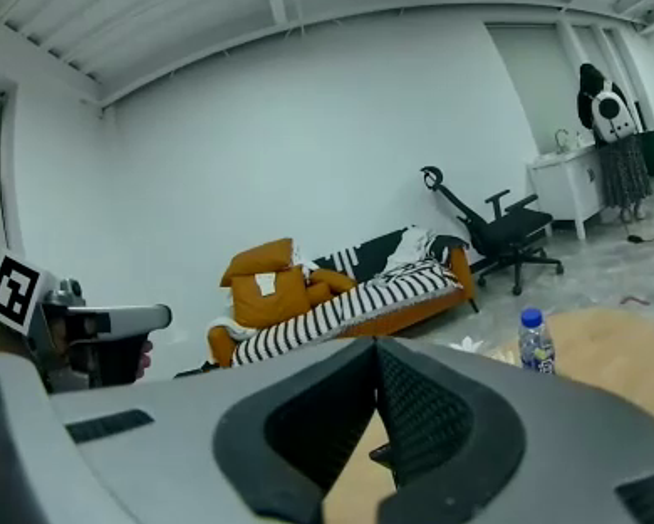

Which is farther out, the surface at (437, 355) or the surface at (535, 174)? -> The surface at (535, 174).
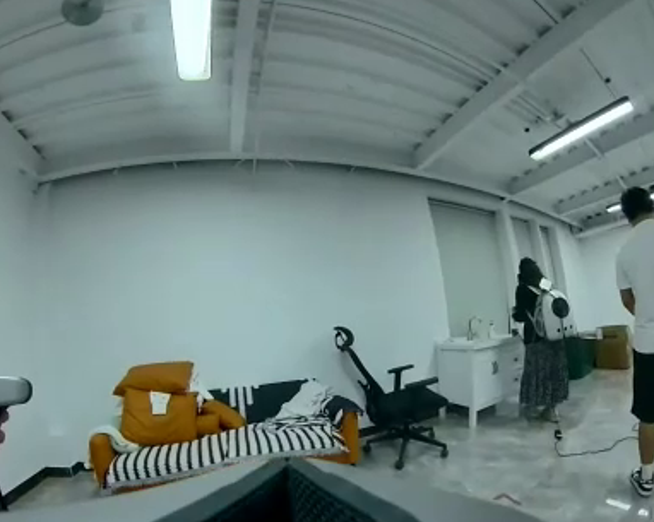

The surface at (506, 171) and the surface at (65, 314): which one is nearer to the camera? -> The surface at (65, 314).
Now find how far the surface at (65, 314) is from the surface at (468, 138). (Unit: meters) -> 4.17 meters.
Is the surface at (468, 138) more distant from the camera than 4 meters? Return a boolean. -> False
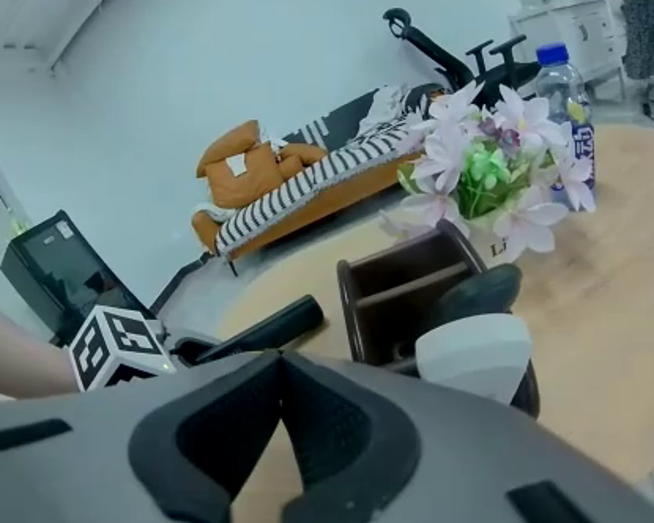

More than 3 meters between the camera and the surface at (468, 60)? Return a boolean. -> False
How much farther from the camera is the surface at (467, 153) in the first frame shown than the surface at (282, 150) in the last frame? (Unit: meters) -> 0.33 meters.
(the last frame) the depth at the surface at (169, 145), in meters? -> 1.61 meters.
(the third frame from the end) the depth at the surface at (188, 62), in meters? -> 1.76 meters.
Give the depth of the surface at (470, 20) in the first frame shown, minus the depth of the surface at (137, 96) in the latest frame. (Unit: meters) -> 0.30 meters.
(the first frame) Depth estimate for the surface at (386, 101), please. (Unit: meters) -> 1.85 meters.
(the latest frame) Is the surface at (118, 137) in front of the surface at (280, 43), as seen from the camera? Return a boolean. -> False
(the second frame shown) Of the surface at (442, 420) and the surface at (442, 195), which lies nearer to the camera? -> The surface at (442, 420).
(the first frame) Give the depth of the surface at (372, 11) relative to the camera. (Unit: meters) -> 1.56 meters.
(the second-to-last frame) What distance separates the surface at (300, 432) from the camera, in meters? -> 1.40 meters.
